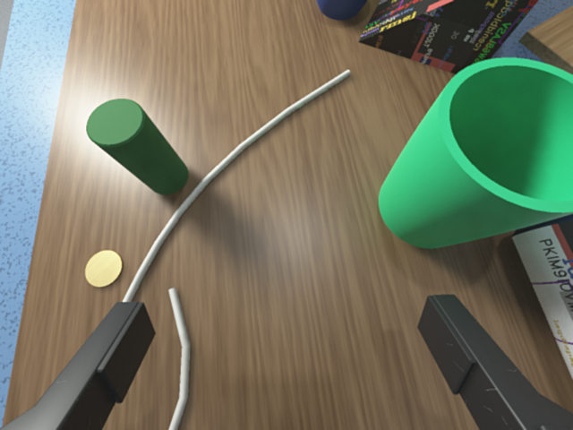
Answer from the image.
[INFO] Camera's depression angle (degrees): 72
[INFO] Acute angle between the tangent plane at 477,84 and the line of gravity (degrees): 1
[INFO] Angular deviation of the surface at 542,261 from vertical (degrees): 2
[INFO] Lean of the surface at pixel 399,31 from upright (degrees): 0
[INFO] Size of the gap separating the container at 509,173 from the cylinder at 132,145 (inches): 5.0
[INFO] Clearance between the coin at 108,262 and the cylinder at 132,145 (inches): 1.8
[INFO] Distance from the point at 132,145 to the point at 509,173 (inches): 7.6
